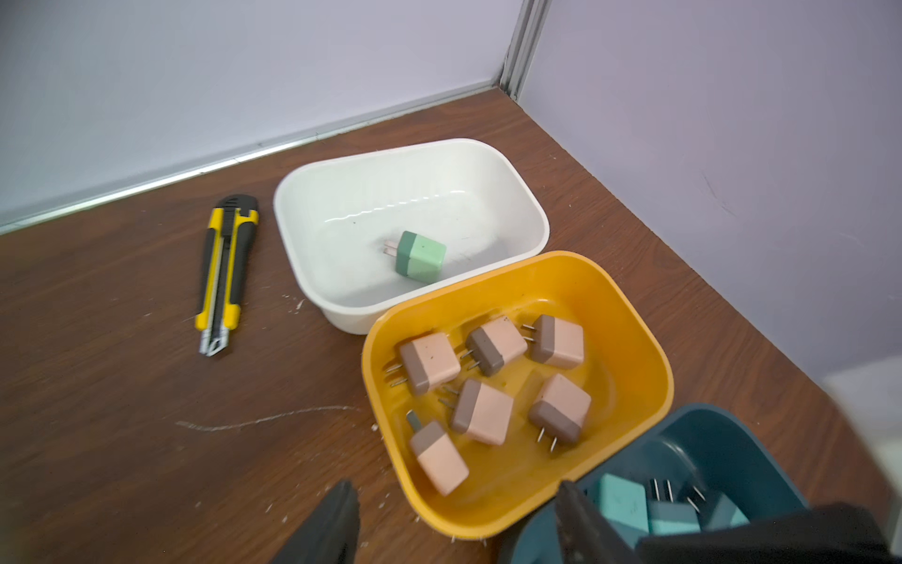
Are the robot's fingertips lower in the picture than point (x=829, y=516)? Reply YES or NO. NO
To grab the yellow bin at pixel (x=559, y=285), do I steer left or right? Right
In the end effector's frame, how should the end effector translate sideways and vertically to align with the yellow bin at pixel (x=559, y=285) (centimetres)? Right by 11 centimetres; down by 5 centimetres
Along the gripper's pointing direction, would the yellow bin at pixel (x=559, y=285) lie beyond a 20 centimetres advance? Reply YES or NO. YES
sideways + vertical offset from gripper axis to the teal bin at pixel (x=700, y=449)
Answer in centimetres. Right by 23 centimetres; down by 15 centimetres
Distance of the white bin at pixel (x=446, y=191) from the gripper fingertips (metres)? 0.36 metres
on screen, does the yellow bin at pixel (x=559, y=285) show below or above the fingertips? Above
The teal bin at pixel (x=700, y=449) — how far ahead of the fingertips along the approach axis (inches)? 6 inches
